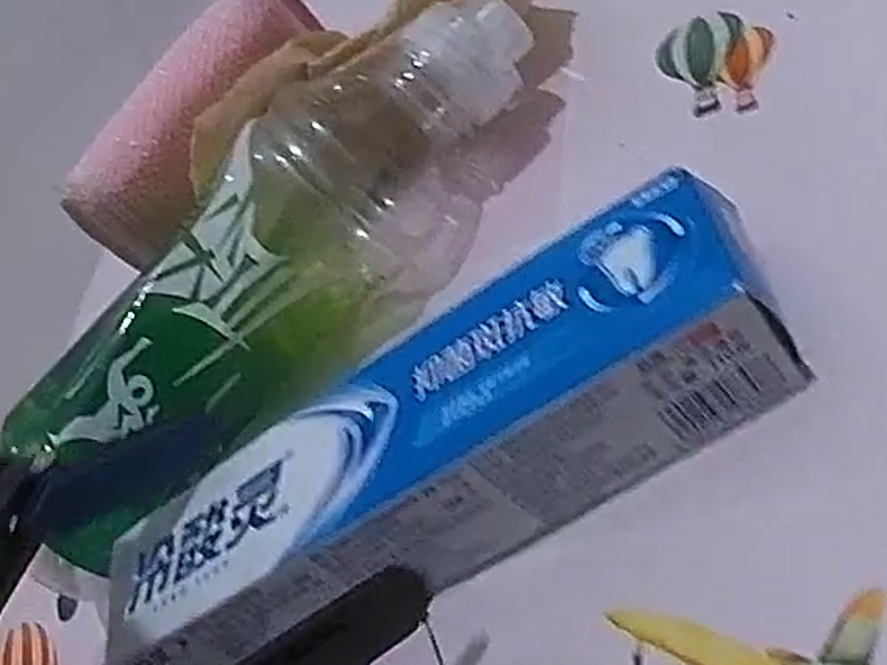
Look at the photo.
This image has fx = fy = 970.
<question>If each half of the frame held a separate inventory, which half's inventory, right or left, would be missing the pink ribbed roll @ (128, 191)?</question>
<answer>Right.</answer>
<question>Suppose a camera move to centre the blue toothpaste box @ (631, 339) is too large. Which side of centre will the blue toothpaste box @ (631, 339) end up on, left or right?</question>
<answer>Left.</answer>
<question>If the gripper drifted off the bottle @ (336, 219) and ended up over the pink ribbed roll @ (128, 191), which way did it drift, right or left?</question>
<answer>Left.</answer>
